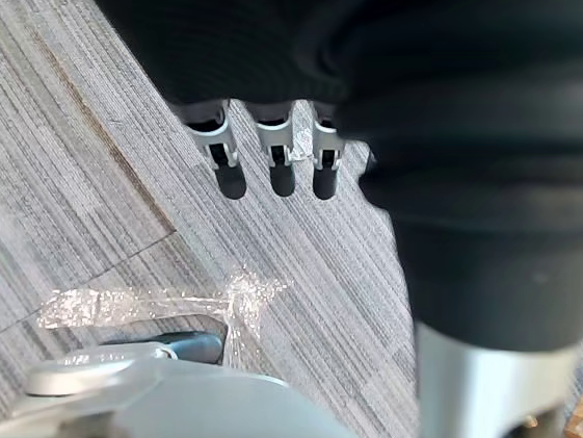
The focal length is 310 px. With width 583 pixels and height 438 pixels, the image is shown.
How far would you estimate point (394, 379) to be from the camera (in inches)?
23.14

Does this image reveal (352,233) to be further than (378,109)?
Yes

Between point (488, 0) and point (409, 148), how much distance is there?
0.87 inches

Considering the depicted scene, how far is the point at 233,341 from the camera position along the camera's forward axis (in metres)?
0.53

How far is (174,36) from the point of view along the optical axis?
67 millimetres

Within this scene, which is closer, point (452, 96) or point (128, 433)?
point (452, 96)

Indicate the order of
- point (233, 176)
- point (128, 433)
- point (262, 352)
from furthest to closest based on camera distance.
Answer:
1. point (262, 352)
2. point (233, 176)
3. point (128, 433)

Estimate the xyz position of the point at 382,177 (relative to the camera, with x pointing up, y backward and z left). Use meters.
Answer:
(0.008, -0.061, -0.018)

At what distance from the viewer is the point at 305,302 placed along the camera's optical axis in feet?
1.84

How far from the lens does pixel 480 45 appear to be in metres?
0.04

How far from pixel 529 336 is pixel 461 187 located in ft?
0.10

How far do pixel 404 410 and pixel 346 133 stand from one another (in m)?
0.68

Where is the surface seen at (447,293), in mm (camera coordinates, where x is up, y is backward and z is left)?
(-14, -58, -29)

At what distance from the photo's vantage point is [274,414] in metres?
0.12

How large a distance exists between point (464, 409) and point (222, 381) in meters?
0.12

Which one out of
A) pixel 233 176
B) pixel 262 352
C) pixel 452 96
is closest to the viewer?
pixel 452 96

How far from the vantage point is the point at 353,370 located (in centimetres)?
56.9

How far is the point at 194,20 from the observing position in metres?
0.06

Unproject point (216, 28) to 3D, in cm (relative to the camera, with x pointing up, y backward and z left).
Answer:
(3.7, -6.3, 1.5)

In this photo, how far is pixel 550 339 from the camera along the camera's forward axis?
0.05 metres

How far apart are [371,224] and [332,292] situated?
0.521 ft
